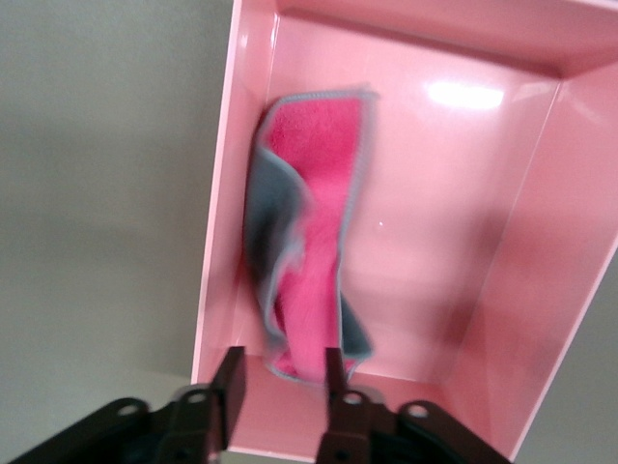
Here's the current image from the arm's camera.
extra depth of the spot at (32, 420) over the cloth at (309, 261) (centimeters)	9
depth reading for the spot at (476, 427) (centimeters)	32
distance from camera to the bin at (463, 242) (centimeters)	33
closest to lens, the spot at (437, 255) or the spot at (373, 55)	spot at (373, 55)
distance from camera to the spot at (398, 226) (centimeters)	32
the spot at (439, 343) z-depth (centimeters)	36
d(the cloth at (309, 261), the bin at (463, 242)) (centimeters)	14
